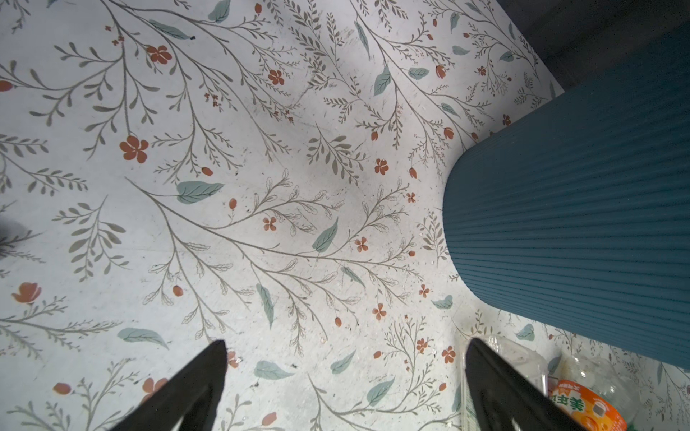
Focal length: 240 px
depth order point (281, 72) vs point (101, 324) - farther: point (281, 72)
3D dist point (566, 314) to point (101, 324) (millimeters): 335
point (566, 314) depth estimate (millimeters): 186
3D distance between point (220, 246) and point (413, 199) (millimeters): 191
